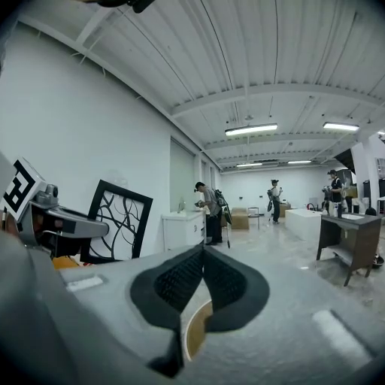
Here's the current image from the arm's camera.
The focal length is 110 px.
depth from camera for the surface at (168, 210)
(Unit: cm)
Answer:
Maybe 222.4 cm.
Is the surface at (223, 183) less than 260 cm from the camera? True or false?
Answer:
false
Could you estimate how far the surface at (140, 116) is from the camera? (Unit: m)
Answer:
1.586 m from the camera.
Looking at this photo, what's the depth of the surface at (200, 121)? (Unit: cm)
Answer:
250.3 cm, roughly.
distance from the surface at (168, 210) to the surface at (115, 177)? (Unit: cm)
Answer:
Estimated: 119.1 cm.
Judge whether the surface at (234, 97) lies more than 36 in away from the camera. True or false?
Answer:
true
